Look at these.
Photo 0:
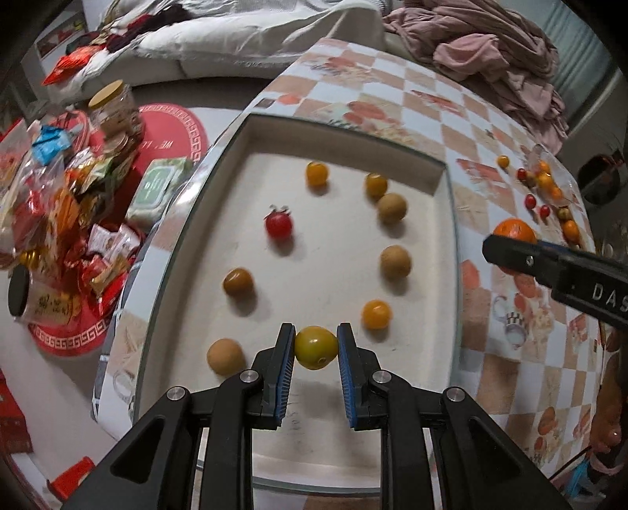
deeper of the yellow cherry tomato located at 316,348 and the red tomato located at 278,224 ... the red tomato
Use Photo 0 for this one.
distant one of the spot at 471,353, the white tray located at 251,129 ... the white tray located at 251,129
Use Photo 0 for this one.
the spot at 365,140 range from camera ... 21 centimetres
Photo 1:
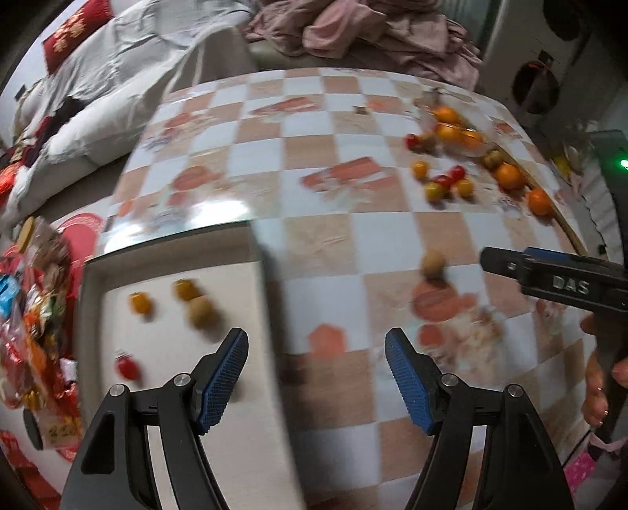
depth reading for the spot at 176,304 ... 19 centimetres
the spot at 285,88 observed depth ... 33 centimetres
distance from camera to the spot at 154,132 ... 30 centimetres
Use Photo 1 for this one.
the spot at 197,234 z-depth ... 19 centimetres
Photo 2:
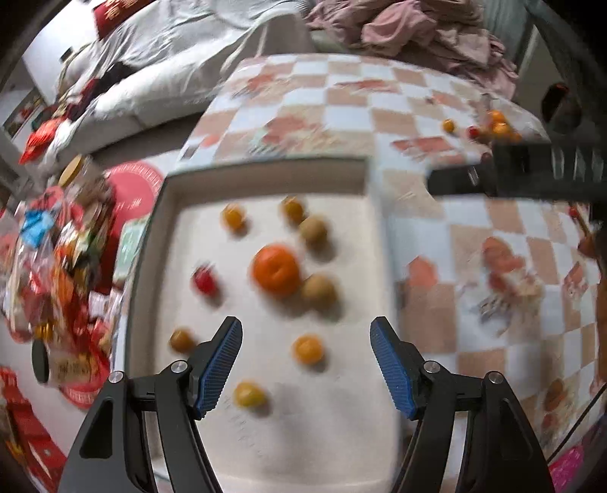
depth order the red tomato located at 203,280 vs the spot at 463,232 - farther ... the spot at 463,232
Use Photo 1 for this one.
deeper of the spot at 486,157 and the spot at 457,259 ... the spot at 486,157
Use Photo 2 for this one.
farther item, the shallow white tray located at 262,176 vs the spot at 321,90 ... the spot at 321,90
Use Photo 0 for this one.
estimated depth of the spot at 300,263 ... 18 centimetres
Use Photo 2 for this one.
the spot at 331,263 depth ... 19 centimetres
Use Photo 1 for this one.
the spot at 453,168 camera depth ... 24 centimetres
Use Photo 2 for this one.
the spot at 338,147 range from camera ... 25 centimetres
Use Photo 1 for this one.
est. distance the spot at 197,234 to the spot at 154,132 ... 29 centimetres
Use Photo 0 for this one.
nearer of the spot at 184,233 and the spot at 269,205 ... the spot at 184,233
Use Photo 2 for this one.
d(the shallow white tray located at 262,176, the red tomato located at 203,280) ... 11 centimetres
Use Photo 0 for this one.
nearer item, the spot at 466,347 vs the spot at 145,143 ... the spot at 466,347
